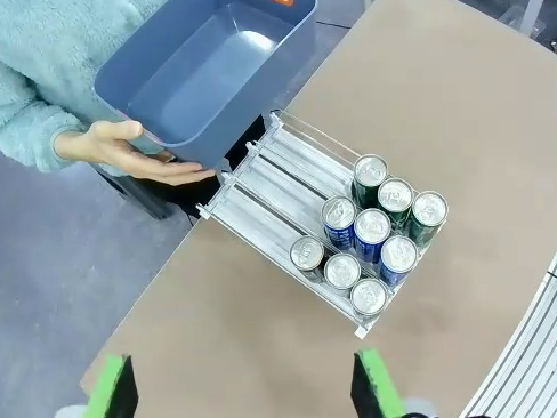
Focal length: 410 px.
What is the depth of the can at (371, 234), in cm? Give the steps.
Real span ≈ 4.8 cm
Opposite edges: (353, 228), (385, 240)
Span in pixels = √((385 - 353)² + (240 - 228)²) = 34 px
Depth = focal length · real span / span in pixels = 410 · 4.8 / 34 = 57.9 cm
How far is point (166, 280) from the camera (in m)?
0.777
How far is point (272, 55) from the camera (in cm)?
44.2
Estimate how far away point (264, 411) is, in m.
0.666
